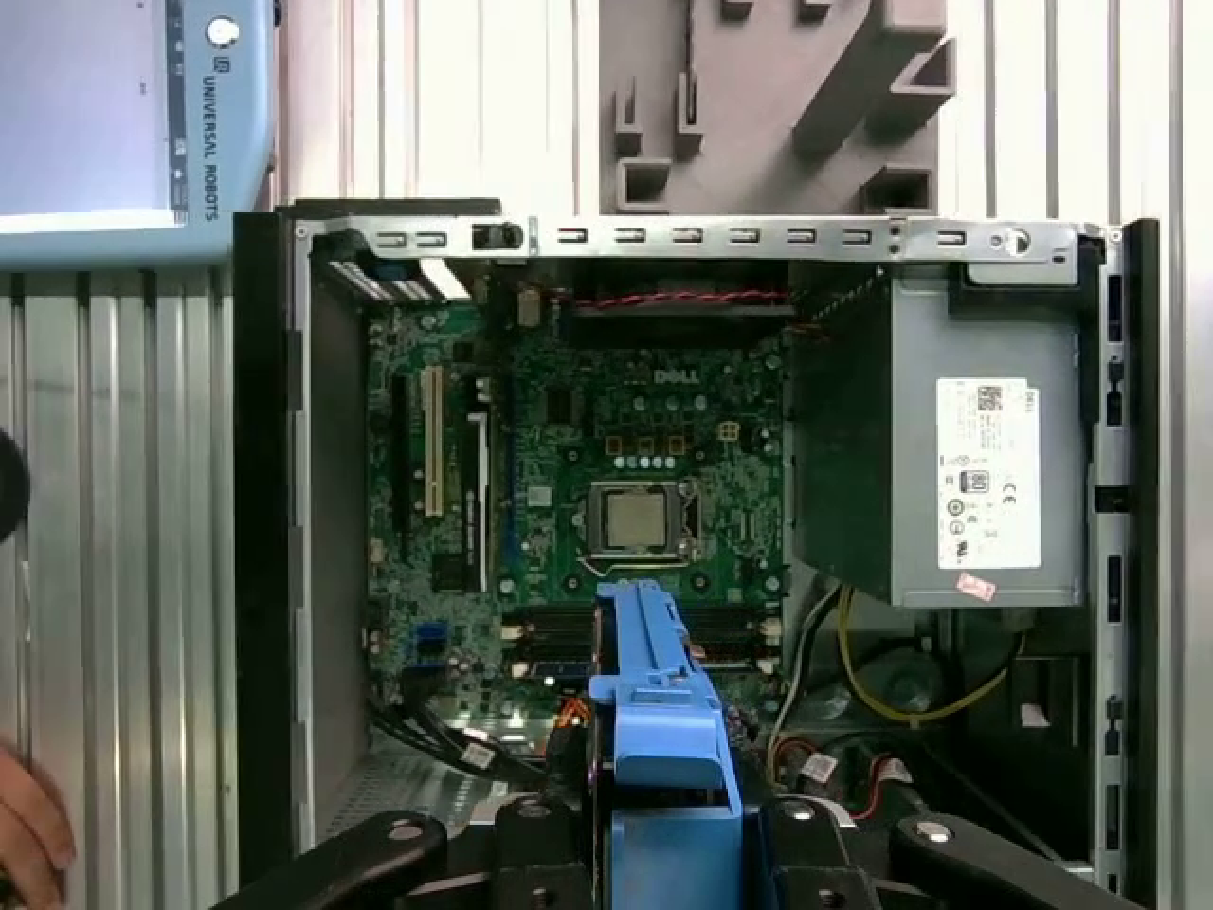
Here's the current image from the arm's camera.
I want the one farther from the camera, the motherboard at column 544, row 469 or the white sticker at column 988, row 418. the motherboard
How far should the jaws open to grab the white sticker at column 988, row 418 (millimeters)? 42 millimeters
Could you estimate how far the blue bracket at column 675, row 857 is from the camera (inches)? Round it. 5 inches
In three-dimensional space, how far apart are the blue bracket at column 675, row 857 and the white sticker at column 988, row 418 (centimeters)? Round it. 25 centimeters
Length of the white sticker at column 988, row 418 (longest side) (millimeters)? 77 millimeters
